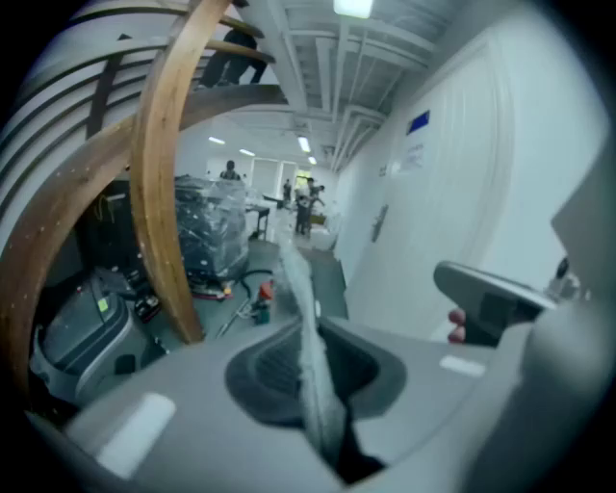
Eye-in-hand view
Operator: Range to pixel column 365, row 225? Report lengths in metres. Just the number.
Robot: 1.565
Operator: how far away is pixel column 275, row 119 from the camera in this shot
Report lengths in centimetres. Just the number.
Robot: 245.5
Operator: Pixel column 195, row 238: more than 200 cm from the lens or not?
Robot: no
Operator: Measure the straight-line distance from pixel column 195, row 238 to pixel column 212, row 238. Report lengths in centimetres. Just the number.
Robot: 13.9
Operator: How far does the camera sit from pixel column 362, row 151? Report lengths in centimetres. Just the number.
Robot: 240.5
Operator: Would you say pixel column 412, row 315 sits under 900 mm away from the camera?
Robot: yes
